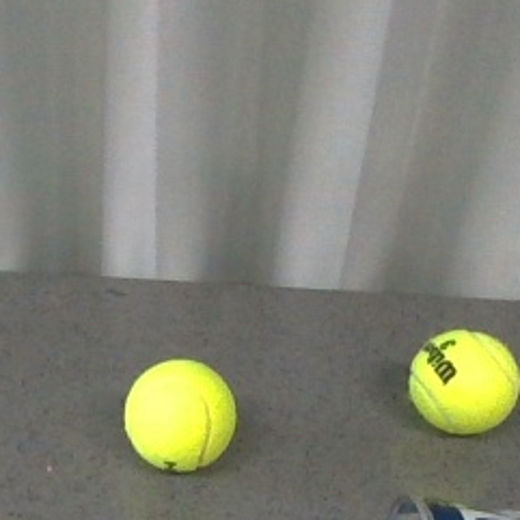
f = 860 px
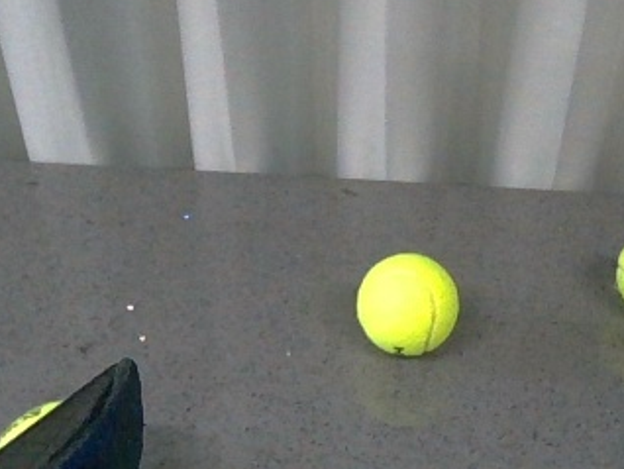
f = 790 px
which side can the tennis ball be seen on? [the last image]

Right

